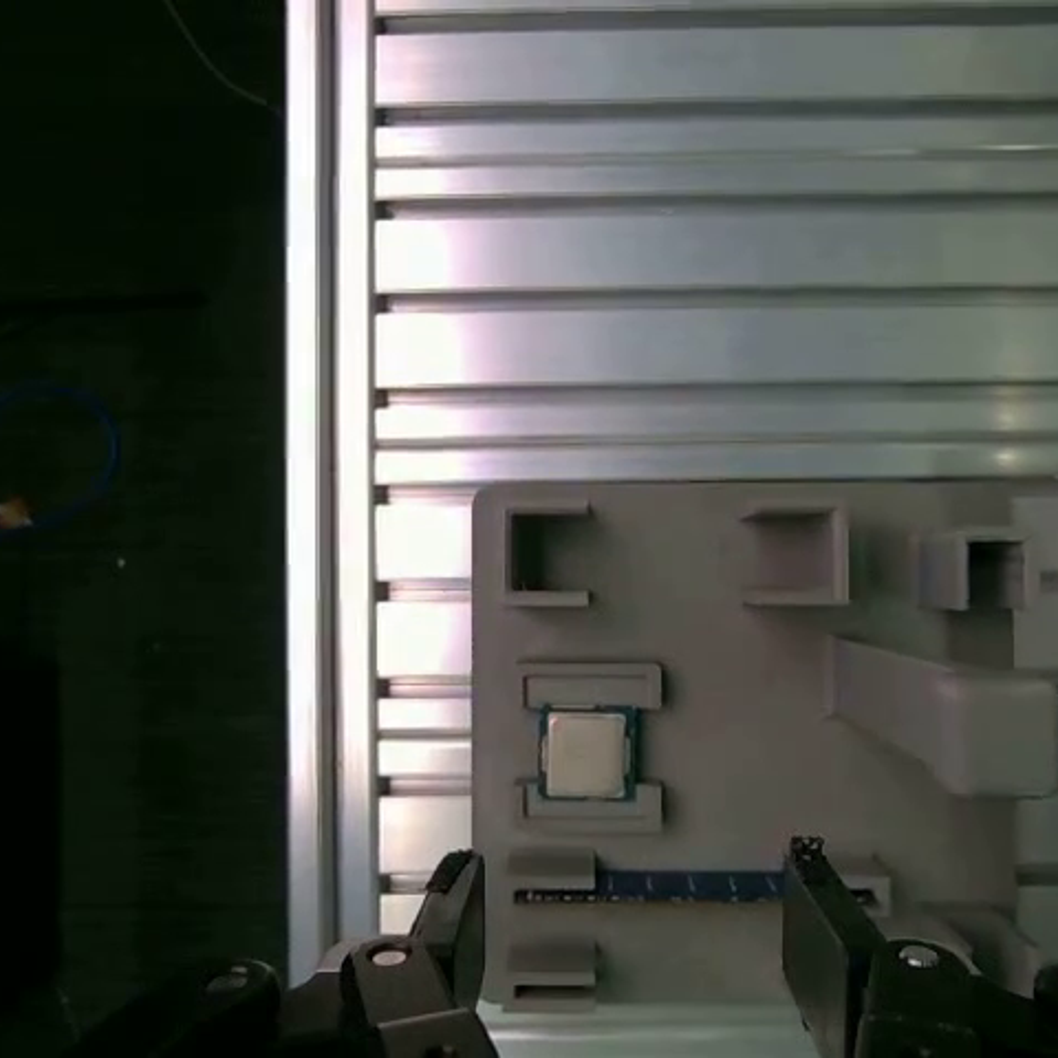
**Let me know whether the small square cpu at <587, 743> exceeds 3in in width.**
No.

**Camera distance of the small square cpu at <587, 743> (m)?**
0.336m.

